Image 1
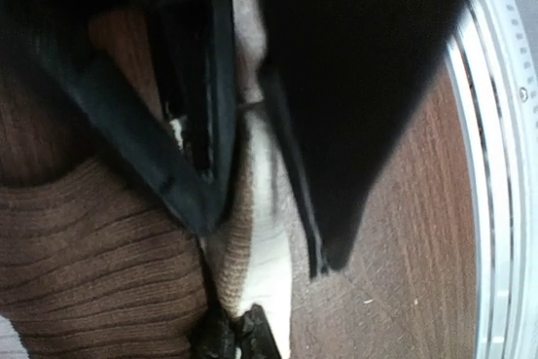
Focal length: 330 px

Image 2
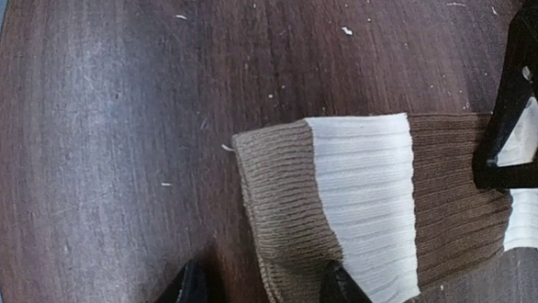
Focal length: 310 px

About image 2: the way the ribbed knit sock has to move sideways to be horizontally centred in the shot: left.
